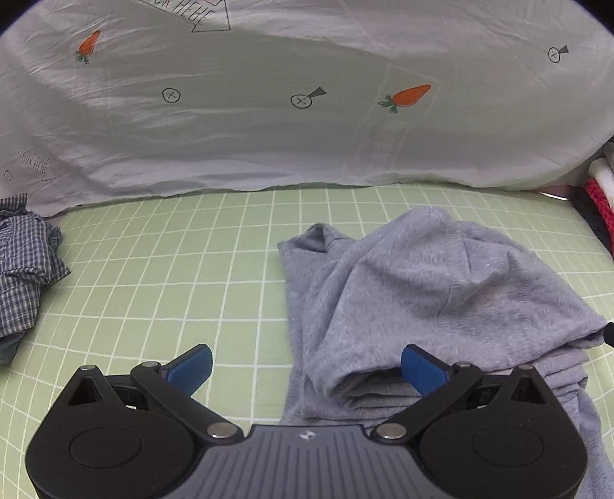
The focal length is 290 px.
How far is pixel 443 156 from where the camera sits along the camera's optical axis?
38.8 cm

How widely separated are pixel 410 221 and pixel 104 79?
468 millimetres

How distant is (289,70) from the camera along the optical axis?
0.284 m

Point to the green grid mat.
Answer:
(172, 276)

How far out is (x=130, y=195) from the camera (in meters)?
0.418

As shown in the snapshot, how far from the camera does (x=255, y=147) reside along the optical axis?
396mm

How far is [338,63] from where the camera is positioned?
0.887 ft

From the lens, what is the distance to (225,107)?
13.24 inches

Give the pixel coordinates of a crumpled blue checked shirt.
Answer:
(27, 269)

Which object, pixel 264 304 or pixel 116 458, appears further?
pixel 264 304

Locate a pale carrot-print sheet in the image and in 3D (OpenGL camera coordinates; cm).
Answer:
(307,116), at (0.2, 22.7, -34.8)

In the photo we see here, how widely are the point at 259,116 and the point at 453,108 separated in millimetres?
274

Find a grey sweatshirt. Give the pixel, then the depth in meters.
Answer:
(441, 292), 0.196 meters

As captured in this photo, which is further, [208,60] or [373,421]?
[208,60]

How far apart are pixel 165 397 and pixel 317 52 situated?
1.176 feet

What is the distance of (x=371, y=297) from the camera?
0.207 meters

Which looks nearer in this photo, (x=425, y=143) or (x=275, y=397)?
(x=275, y=397)

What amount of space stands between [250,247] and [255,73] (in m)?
0.226

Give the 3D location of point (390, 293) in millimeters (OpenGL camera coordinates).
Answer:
(63, -9, -207)

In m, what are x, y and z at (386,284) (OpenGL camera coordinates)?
(0.059, -0.002, -0.207)

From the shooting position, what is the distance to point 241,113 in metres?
0.347
